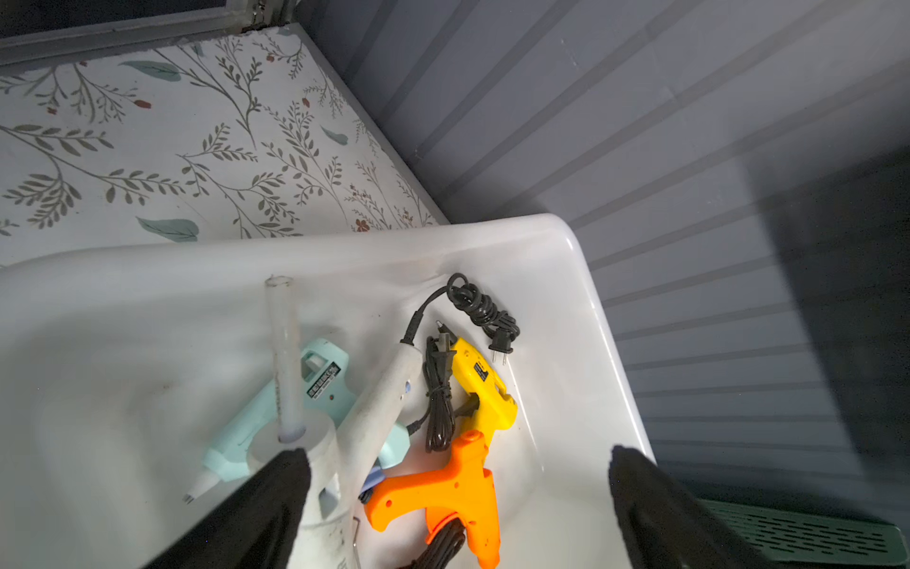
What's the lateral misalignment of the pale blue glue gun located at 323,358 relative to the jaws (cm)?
10 cm to the left.
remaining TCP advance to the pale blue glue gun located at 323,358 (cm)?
13 cm.
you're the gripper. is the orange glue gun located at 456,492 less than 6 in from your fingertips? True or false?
False.
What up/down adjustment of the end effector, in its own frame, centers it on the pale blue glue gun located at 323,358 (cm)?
7 cm down.
